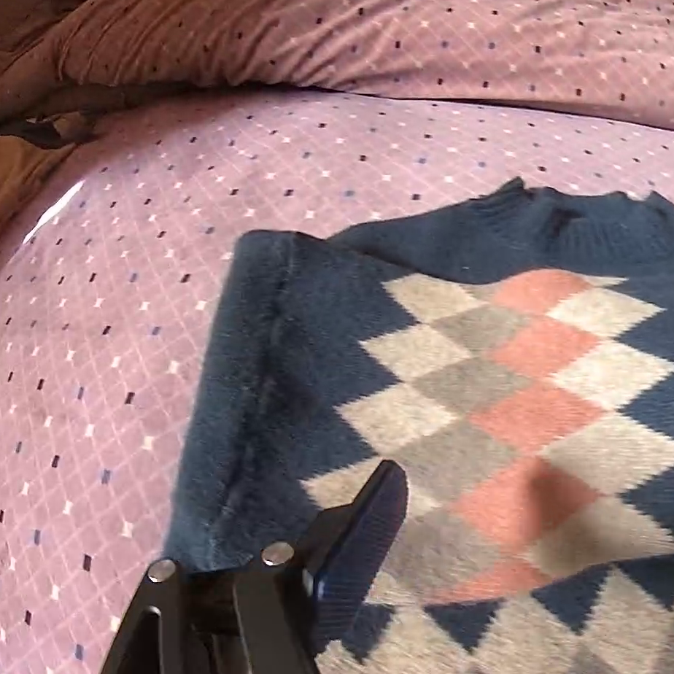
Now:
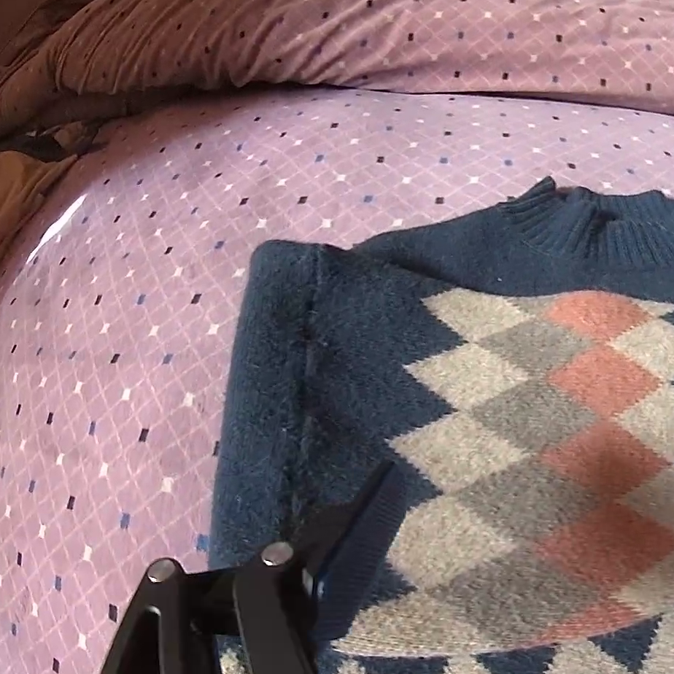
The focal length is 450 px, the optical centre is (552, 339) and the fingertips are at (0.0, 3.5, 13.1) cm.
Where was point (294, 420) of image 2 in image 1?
[256, 381]
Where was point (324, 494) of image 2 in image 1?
[274, 447]
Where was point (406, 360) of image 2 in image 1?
[362, 337]
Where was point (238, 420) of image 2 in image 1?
[207, 380]
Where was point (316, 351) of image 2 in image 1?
[282, 324]
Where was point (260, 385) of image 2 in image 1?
[229, 351]
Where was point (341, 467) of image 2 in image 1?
[292, 426]
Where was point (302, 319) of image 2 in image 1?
[272, 296]
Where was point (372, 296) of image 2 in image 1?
[336, 278]
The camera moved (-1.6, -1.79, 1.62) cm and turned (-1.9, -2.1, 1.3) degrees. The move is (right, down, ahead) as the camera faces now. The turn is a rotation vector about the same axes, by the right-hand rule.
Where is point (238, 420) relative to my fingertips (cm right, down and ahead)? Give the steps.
In image 1: (207, 380)
Lens distortion: too large to triangulate
Depth by eye ~ 14.8 cm
Right of the camera ~ -12.8 cm
Down from the camera ~ 3.3 cm
Offset = (right, down, depth) - fingertips = (-12.8, 3.3, 14.8) - (0.0, 3.5, 13.1) = (-12.8, -0.2, 1.7) cm
Between the fingers? no
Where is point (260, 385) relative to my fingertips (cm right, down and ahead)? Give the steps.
In image 1: (229, 351)
Lens distortion: too large to triangulate
Depth by eye ~ 16.0 cm
Right of the camera ~ -12.3 cm
Down from the camera ~ 2.0 cm
Offset = (right, down, depth) - fingertips = (-12.3, 2.0, 16.0) - (0.0, 3.5, 13.1) = (-12.3, -1.5, 2.9) cm
Between the fingers? no
